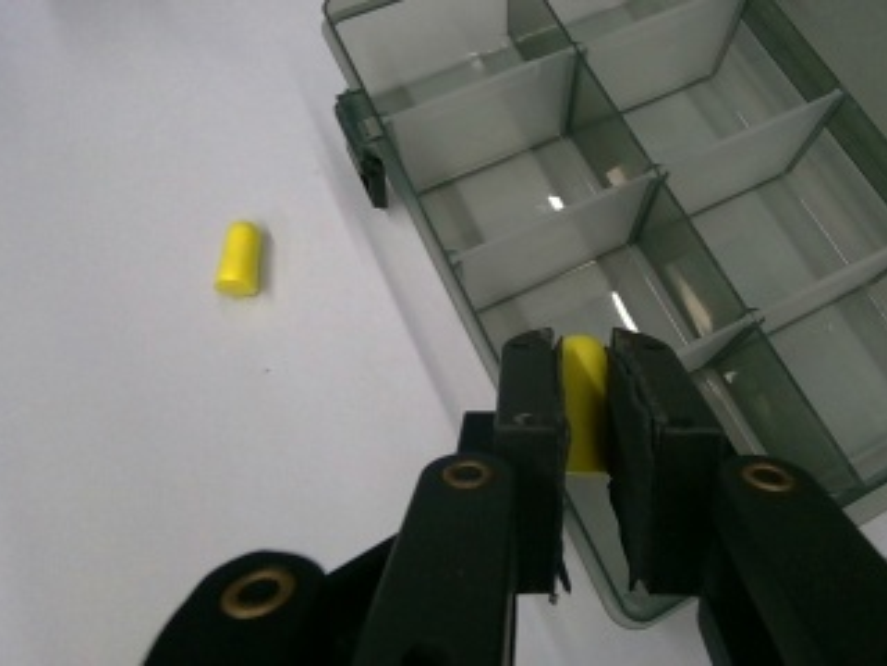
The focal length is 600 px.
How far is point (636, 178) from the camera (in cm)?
16.5
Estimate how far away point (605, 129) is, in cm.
18.5
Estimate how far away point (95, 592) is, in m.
0.169
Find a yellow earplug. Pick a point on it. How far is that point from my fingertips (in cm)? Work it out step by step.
Where the fingertips would meet: pixel (567, 367), depth ≈ 11.2 cm
Yellow earplug: pixel (236, 276), depth ≈ 18.9 cm
Forward = object depth - fingertip depth = 18.9 - 11.2 = 7.7 cm
Right of the fingertips ≈ -9.8 cm
Down from the fingertips ≈ -2.4 cm
Distance = √(forward² + right² + down²) = √(7.7² + (-9.8)² + (-2.4)²) = 12.7 cm
